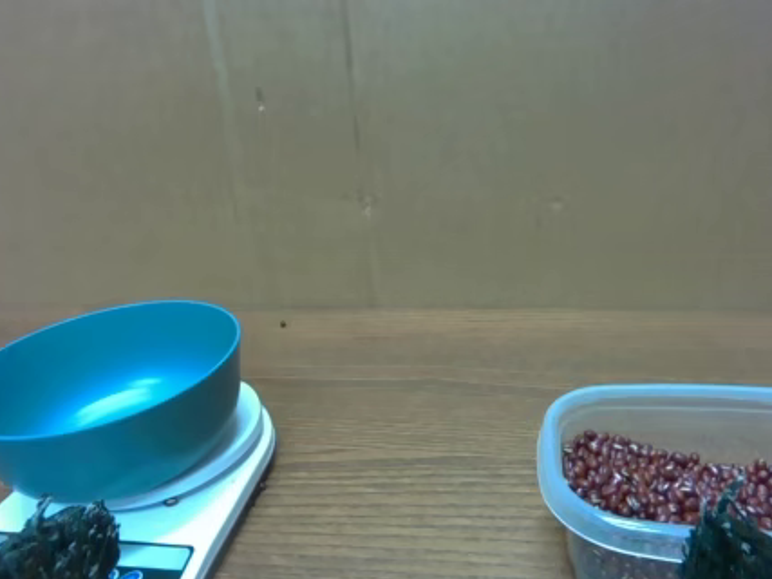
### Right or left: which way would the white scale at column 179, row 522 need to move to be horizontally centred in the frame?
right

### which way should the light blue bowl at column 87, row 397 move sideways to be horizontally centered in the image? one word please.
right

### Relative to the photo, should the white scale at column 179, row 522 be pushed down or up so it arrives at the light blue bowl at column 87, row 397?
up

